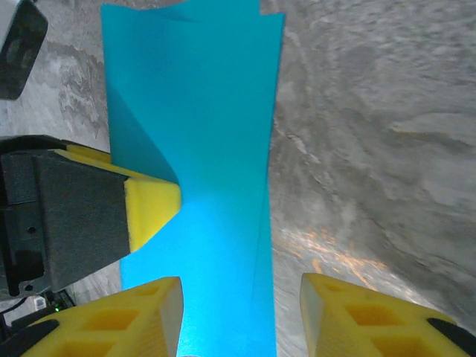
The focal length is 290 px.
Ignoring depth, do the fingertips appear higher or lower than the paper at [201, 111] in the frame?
lower

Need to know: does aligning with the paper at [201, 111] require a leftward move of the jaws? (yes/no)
yes

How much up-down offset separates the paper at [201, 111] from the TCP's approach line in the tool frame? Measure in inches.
1.6 up

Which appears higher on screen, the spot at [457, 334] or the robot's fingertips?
the robot's fingertips

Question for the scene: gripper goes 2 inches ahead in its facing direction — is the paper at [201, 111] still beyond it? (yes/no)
yes

